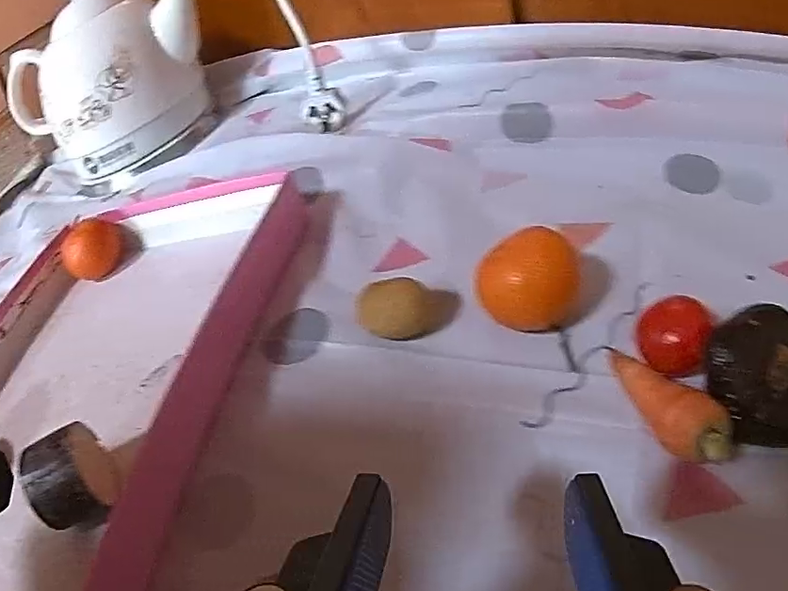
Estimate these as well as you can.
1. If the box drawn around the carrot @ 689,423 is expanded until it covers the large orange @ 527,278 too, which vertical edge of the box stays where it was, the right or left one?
Right
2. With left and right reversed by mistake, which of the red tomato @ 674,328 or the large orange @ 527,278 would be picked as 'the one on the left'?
The red tomato
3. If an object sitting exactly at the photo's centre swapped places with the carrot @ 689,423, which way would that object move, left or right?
Right
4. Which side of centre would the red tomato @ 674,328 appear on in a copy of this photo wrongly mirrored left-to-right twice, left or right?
Right
